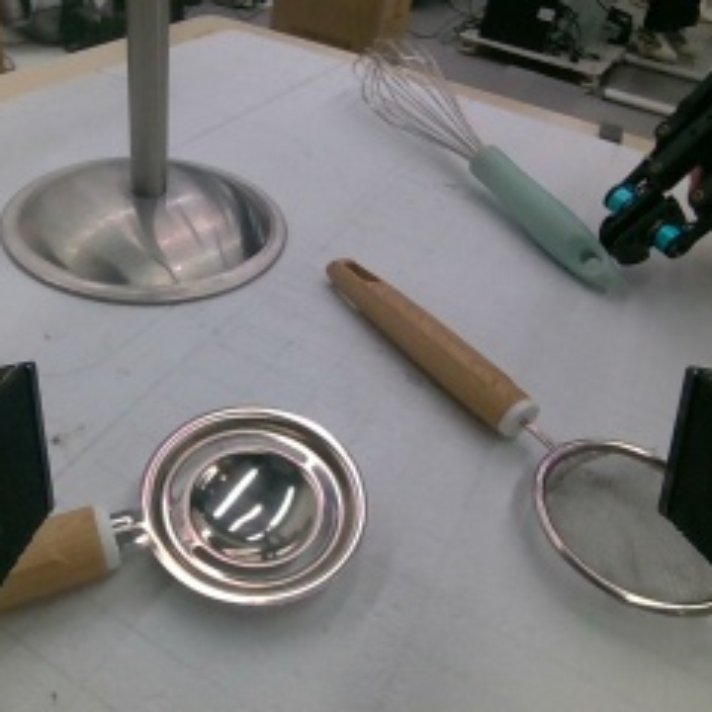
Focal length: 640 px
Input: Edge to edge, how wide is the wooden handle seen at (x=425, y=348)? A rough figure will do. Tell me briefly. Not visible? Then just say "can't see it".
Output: Approximately 2 centimeters.
